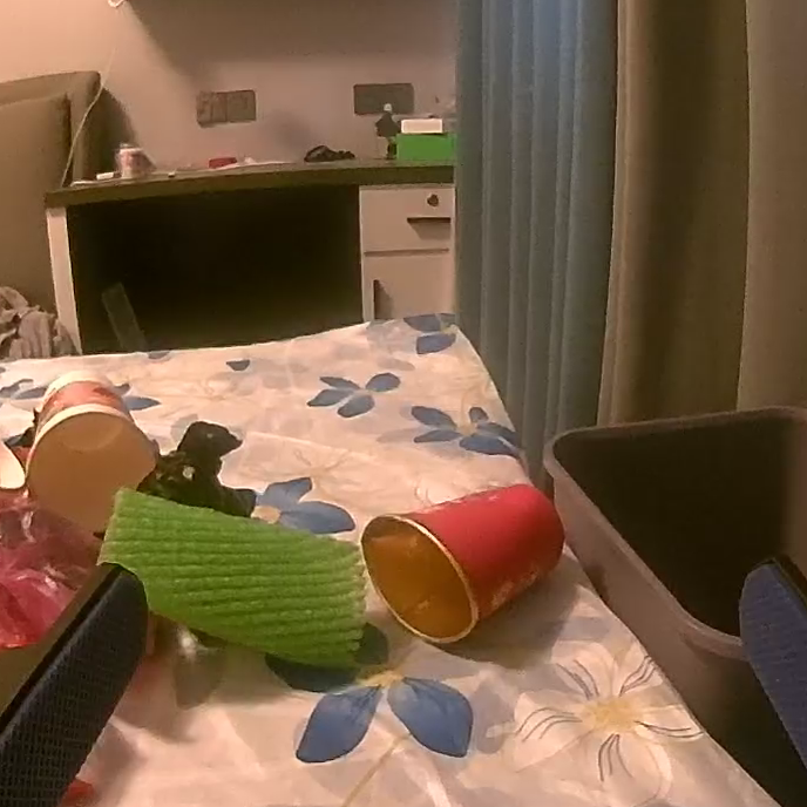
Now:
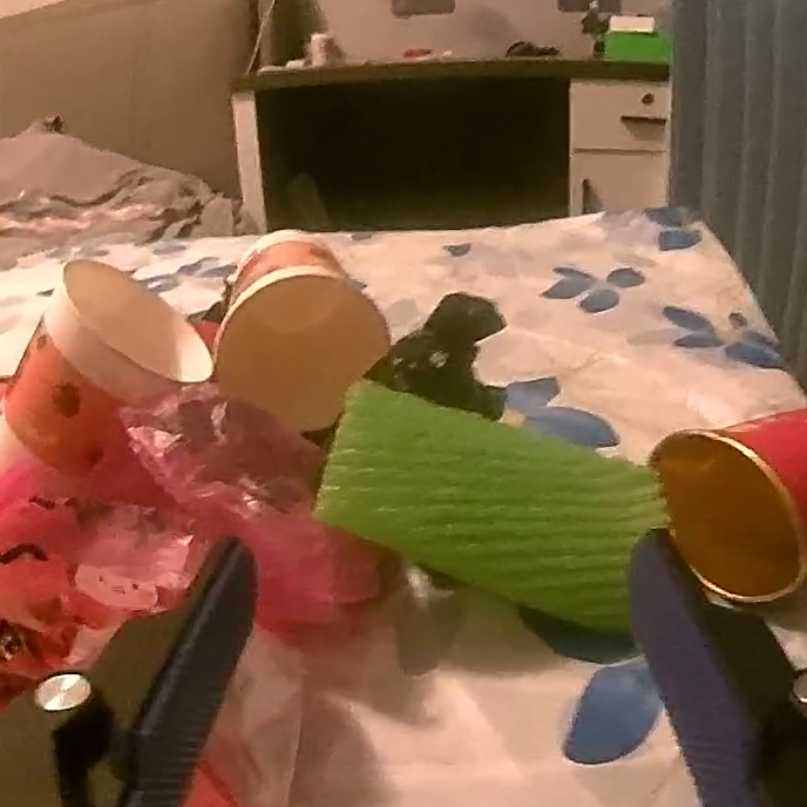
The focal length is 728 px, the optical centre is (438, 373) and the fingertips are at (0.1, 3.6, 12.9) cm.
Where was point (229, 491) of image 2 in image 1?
[35, 575]
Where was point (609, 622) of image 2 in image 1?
[328, 660]
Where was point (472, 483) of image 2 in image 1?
[208, 562]
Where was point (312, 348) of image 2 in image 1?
[101, 465]
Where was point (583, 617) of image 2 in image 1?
[308, 658]
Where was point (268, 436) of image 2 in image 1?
[65, 536]
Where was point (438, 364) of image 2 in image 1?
[187, 476]
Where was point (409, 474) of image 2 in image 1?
[158, 557]
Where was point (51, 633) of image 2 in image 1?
out of view
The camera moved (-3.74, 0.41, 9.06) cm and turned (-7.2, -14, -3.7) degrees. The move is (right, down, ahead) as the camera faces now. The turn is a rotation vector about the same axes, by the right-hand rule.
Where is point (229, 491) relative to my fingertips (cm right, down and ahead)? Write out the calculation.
In image 1: (35, 575)
Lens distortion: too large to triangulate
Depth ~ 22.1 cm
Right of the camera ~ -6.6 cm
Down from the camera ~ 3.7 cm
Offset = (right, down, depth) - fingertips = (-6.6, 3.7, 22.1) - (0.1, 3.6, 12.9) = (-6.7, 0.1, 9.2) cm
Between the fingers? no
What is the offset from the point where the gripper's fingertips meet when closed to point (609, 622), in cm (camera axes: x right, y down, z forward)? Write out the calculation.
In image 1: (328, 660)
Lens distortion: too large to triangulate
Depth ~ 23.5 cm
Right of the camera ~ 5.9 cm
Down from the camera ~ 8.6 cm
Offset = (right, down, depth) - fingertips = (5.9, 8.6, 23.5) - (0.1, 3.6, 12.9) = (5.8, 5.0, 10.6) cm
Between the fingers? no
